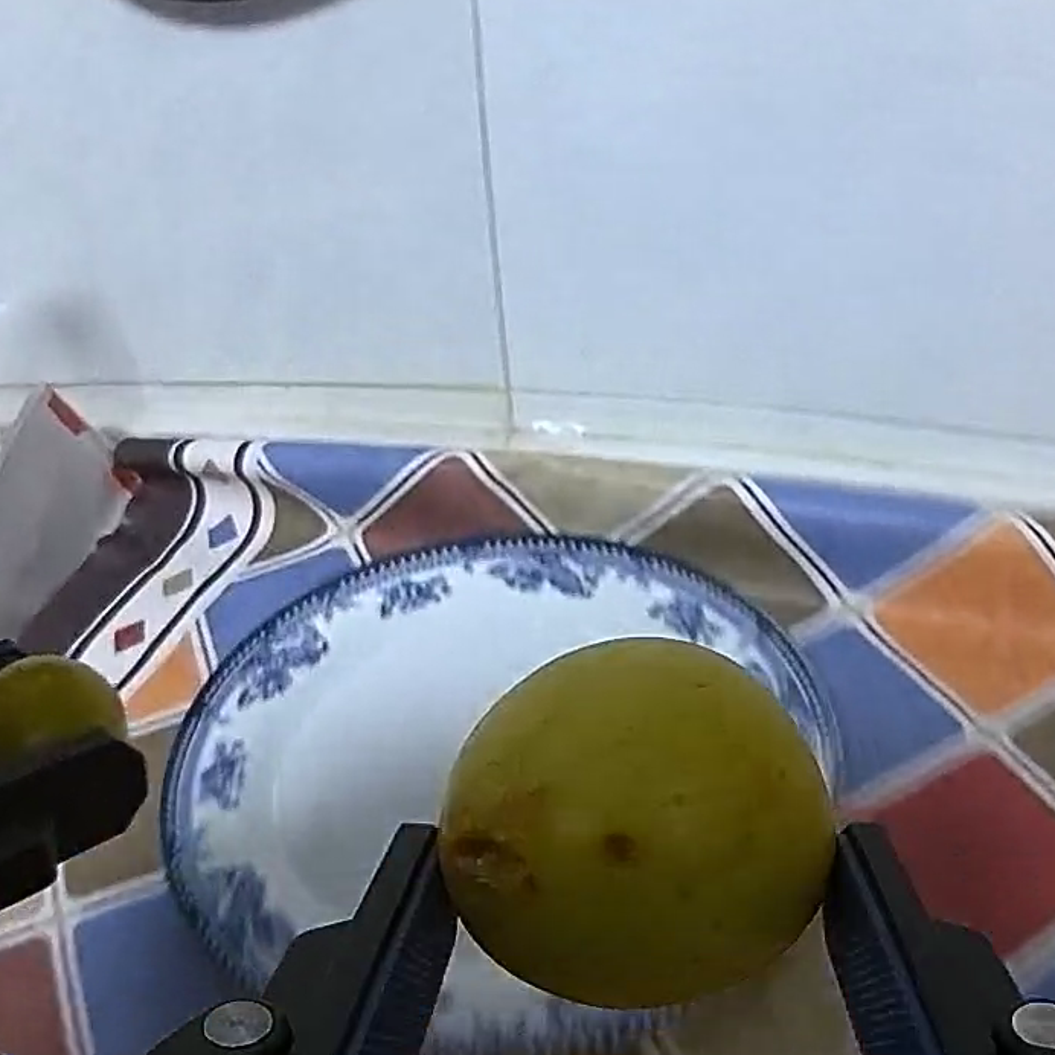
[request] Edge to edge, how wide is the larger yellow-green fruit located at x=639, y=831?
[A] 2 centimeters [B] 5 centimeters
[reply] [B] 5 centimeters
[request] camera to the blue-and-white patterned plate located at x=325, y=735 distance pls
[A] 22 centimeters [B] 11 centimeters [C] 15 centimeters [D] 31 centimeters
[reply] [D] 31 centimeters
